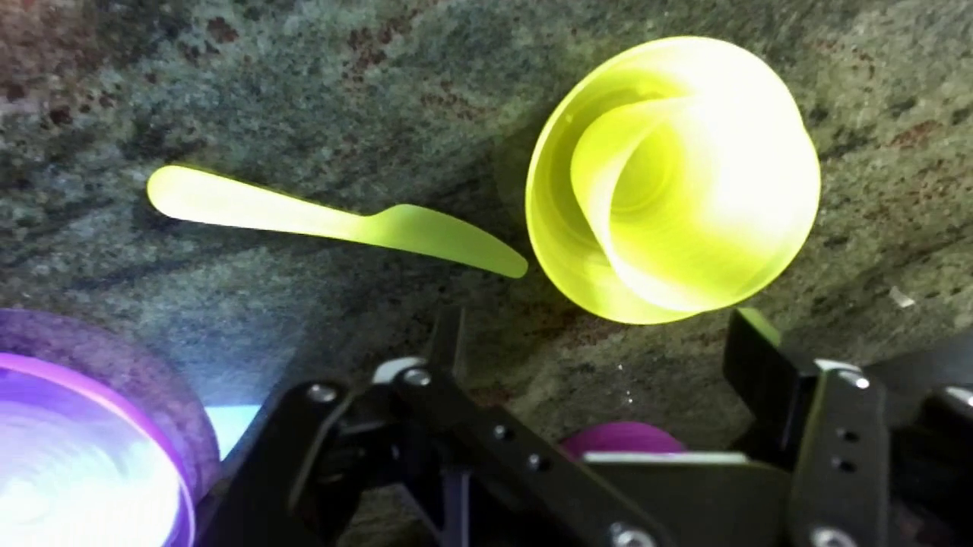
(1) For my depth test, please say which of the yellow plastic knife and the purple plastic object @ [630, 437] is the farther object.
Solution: the purple plastic object
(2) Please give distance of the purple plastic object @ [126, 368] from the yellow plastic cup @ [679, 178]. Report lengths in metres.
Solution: 0.29m
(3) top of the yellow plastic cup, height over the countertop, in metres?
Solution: 0.09m
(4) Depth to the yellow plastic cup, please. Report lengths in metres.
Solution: 0.27m
